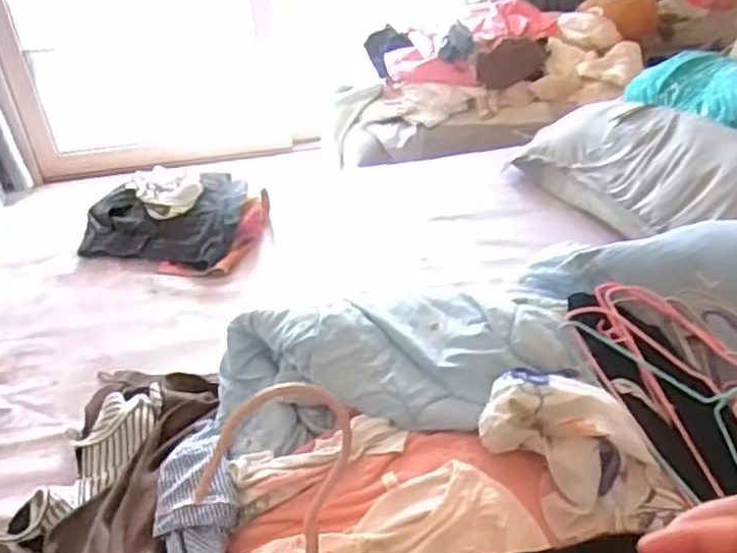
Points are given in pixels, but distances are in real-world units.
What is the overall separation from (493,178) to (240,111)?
4.183 ft

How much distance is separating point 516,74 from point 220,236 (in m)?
1.021

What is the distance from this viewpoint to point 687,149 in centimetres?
150.2

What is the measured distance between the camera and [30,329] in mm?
1405

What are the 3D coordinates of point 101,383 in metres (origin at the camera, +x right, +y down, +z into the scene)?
(-0.467, 0.187, 1.292)

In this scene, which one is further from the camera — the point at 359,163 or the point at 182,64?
the point at 182,64

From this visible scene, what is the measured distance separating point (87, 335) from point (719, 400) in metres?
1.083

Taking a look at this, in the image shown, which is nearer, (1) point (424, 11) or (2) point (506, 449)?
(2) point (506, 449)

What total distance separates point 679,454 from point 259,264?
36.51 inches

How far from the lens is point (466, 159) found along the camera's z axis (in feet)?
6.057

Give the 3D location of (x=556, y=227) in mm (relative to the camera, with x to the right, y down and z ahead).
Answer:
(420, -109, 1594)

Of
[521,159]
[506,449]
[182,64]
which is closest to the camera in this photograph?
[506,449]

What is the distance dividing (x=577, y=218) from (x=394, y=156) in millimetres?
584

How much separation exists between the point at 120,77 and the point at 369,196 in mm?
1207

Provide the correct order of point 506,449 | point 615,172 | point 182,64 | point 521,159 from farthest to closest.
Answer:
point 182,64 > point 521,159 > point 615,172 > point 506,449

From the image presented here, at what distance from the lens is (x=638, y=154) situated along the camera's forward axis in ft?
4.994

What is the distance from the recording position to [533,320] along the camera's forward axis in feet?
3.456

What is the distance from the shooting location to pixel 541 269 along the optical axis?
1171mm

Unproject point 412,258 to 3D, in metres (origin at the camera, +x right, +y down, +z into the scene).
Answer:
(0.098, -0.040, 1.586)

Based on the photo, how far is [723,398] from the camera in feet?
3.032

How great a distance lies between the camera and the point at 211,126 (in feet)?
8.784

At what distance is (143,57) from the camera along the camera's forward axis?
2.541 metres

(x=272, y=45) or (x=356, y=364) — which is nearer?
(x=356, y=364)
